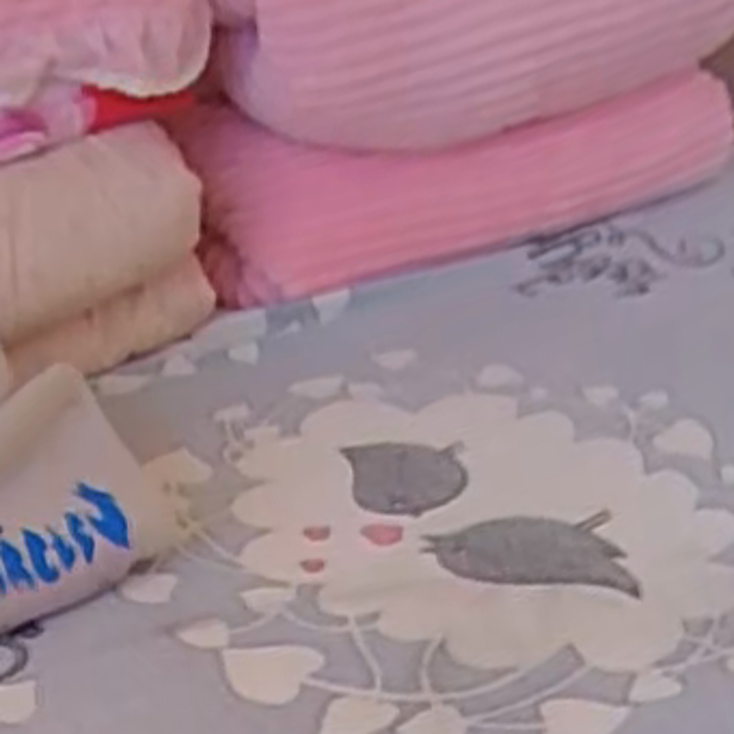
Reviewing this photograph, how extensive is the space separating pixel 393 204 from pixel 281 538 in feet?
1.542

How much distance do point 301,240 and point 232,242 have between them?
6.8 cm

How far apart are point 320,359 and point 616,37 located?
432 millimetres

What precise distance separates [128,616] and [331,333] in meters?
0.447

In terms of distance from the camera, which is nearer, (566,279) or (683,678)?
(683,678)

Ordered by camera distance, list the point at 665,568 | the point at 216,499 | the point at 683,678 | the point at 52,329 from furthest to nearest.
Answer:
1. the point at 52,329
2. the point at 216,499
3. the point at 665,568
4. the point at 683,678

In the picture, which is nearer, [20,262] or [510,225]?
[20,262]

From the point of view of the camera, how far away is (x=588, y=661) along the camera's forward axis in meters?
0.861

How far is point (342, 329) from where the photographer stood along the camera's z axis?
1.306m

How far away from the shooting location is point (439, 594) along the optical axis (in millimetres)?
939

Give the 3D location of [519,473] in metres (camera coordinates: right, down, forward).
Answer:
(0.117, 0.083, 1.067)

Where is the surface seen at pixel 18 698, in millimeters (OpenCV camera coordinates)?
(-224, 213, 845)

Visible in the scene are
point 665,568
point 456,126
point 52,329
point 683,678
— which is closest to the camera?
point 683,678

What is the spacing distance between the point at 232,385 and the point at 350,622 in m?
0.381

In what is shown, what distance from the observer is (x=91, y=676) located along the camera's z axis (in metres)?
0.867

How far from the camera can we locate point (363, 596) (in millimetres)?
934

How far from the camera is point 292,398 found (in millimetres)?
1208

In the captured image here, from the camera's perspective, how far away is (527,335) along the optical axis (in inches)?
49.87

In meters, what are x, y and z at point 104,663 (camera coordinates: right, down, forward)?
(-0.174, 0.197, 0.880)

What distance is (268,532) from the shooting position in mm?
1012

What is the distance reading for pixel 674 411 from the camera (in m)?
1.132

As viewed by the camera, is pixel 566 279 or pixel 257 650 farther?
pixel 566 279

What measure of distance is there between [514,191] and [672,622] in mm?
630
